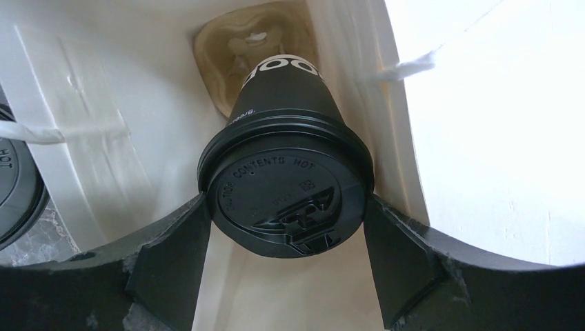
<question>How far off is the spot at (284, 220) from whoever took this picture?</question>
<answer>6.0 inches</answer>
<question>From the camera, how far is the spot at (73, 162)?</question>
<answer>4.4 inches</answer>
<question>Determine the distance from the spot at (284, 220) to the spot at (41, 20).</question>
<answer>5.2 inches</answer>
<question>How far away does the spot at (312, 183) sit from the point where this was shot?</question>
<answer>5.3 inches</answer>
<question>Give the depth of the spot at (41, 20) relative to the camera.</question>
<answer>4.6 inches</answer>
